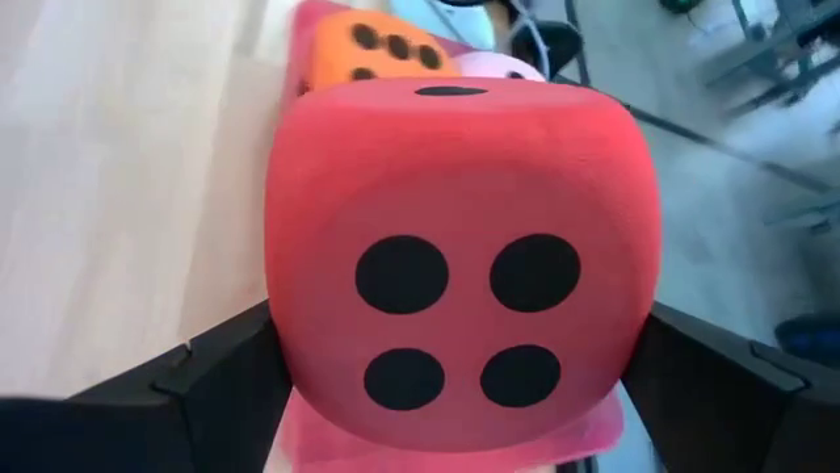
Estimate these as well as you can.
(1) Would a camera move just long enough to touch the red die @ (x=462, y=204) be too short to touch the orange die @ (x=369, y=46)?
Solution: Yes.
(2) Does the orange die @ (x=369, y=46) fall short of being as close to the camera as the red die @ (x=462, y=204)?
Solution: Yes.
